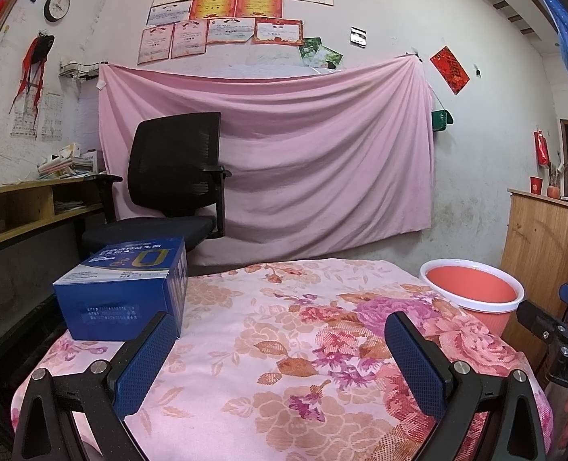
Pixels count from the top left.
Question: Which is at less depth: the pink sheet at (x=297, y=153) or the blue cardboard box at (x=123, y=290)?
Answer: The blue cardboard box.

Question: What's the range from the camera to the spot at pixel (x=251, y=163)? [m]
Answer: 1.145 m.

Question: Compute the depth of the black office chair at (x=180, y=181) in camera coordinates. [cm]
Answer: 99.7 cm.

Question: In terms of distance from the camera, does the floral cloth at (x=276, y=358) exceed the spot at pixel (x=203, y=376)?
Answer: Yep.

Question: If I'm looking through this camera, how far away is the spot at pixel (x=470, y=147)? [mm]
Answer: 1374 mm.

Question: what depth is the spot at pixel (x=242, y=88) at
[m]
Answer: 1.056 m.

